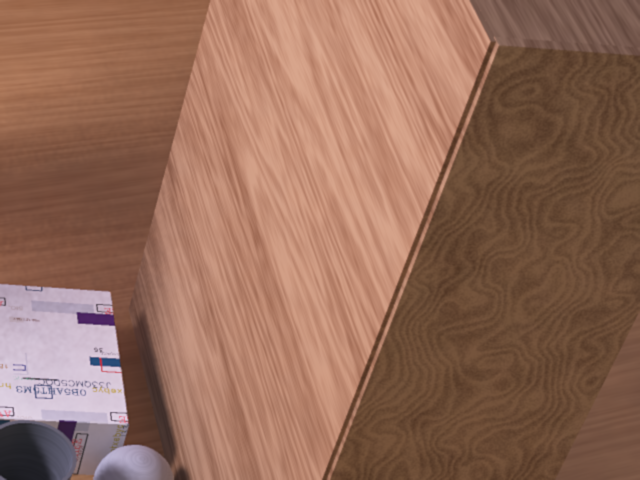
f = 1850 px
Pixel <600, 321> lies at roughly 1.18 meters from the camera.
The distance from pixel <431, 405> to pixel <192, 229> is 0.39 meters.
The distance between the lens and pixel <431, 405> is 1.20 meters.
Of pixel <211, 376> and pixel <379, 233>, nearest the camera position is pixel <379, 233>.
